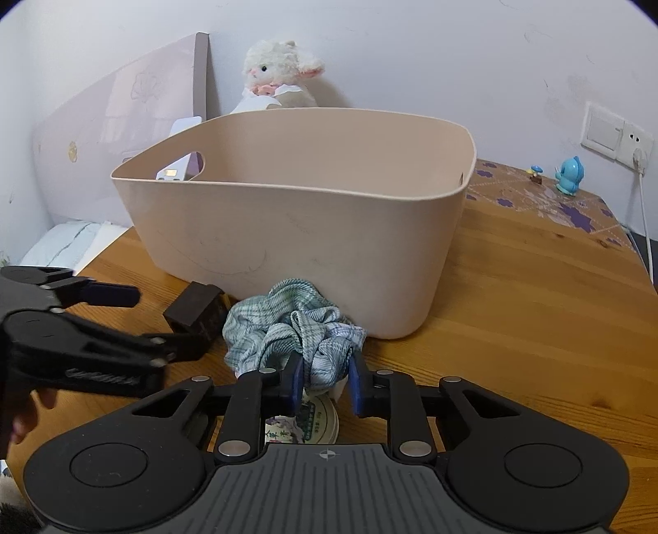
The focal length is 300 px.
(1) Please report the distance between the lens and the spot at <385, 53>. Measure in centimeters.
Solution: About 43.3 centimeters
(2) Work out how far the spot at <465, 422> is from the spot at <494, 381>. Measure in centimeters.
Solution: About 15.2 centimeters
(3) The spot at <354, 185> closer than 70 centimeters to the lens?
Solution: Yes
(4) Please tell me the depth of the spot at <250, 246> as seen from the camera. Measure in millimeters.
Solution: About 182 millimeters
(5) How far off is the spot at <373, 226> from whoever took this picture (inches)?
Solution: About 5.5 inches
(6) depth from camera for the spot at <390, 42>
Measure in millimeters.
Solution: About 415 millimeters
